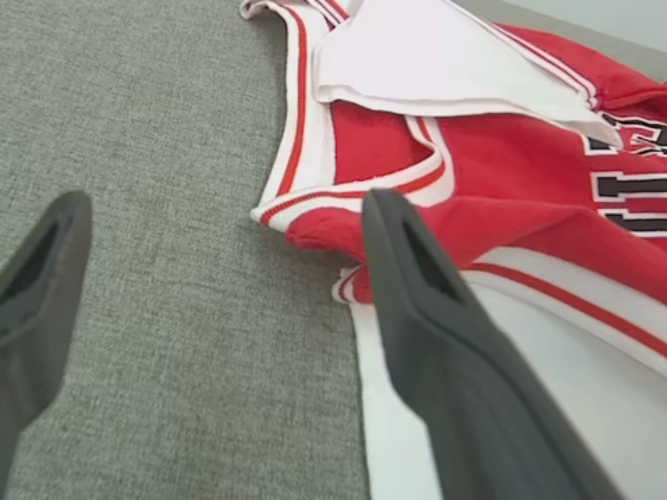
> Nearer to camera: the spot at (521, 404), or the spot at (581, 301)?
spot at (521, 404)
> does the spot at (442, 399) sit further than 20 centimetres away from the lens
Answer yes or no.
No.
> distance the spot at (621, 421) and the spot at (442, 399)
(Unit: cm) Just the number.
13.7
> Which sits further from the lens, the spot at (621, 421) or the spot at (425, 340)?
spot at (621, 421)
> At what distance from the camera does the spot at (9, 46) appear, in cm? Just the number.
21.5
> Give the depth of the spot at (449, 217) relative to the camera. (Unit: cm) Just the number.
18.8
